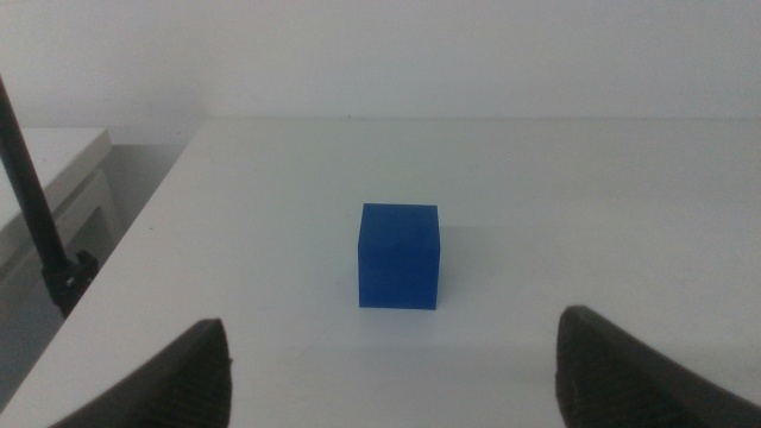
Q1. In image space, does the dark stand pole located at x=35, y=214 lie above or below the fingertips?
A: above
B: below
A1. A

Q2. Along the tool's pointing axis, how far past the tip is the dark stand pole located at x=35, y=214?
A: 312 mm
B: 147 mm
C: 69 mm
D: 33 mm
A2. A

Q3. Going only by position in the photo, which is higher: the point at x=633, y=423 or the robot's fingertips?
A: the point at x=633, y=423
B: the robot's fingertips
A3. B

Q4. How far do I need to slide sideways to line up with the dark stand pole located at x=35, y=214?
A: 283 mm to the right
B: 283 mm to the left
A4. B

